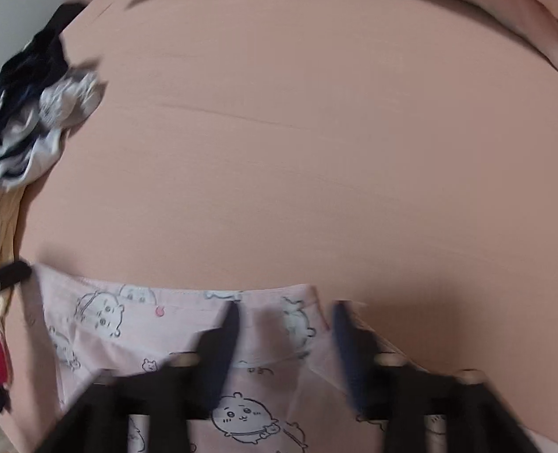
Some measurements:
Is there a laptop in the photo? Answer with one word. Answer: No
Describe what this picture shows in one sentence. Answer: A pale pink cloth printed with small cartoon characters lies on a plain pinkish-tan sheet, with dark gripper fingers blurred at the bottom and a bunch of dark and white fabric at the upper left.
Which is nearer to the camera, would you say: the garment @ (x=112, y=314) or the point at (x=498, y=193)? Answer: point at (x=498, y=193)
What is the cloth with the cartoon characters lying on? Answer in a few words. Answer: a plain pinkish-tan sheet
